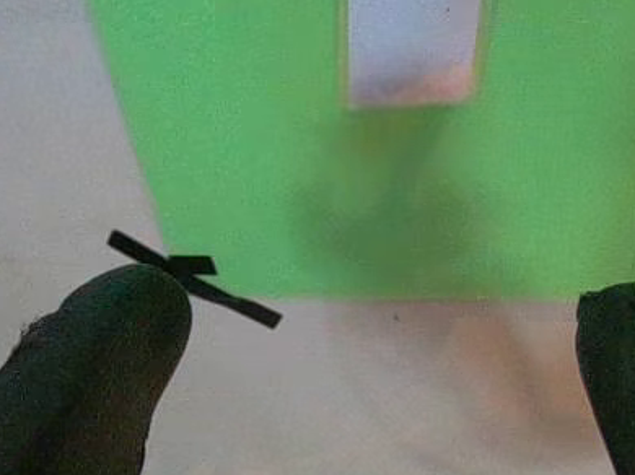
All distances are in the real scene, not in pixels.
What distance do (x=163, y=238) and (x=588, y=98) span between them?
0.259 metres

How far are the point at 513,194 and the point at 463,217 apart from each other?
0.031m

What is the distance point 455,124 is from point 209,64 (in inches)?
5.15

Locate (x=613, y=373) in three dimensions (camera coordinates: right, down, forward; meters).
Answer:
(0.041, 0.019, 0.090)

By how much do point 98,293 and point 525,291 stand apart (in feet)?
1.164

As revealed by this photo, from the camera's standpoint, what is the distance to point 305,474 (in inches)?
21.91

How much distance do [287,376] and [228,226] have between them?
0.135m

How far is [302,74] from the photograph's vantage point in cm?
34.2

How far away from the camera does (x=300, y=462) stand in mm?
547

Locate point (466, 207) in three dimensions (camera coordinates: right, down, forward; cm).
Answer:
(8.4, -1.6, 37.6)

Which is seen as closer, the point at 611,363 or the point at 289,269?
the point at 611,363

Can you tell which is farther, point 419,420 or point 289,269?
point 419,420

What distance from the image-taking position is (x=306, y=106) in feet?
1.157

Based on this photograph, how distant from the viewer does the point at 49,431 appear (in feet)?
0.209

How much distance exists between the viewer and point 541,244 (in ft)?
1.263

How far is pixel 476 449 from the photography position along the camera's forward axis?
50.7 cm

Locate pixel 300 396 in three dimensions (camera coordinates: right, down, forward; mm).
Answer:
(-13, 119, 494)

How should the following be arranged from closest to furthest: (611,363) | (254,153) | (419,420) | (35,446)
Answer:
1. (35,446)
2. (611,363)
3. (254,153)
4. (419,420)

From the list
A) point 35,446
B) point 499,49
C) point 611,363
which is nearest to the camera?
point 35,446

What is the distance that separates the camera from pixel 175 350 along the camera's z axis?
0.097 m

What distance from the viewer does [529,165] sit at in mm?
355

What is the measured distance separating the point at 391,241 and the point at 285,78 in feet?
0.382

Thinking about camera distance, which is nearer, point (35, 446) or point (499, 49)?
point (35, 446)
